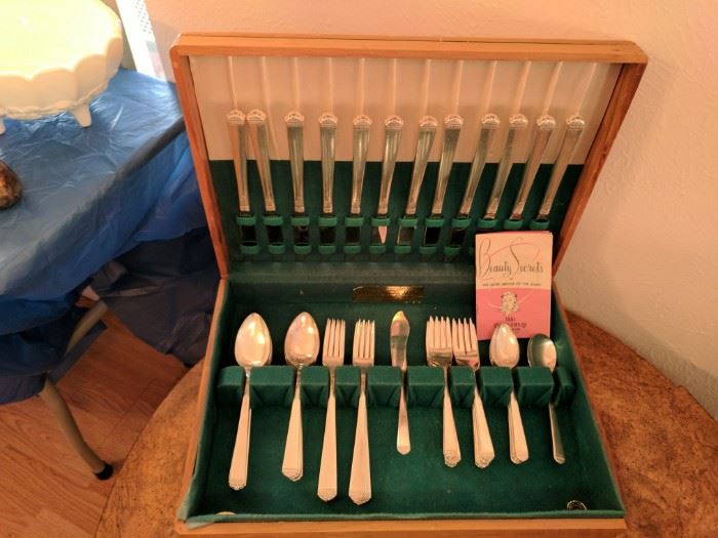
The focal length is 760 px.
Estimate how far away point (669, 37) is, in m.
0.73
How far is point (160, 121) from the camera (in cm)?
92.0
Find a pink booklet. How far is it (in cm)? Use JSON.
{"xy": [513, 282], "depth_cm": 83.8}
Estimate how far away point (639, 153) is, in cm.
81.6
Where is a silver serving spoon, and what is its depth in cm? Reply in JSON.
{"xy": [247, 359], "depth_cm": 80.6}
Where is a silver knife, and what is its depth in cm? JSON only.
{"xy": [401, 365], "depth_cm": 82.4}
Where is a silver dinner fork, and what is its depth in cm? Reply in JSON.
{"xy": [363, 428], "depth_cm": 76.2}
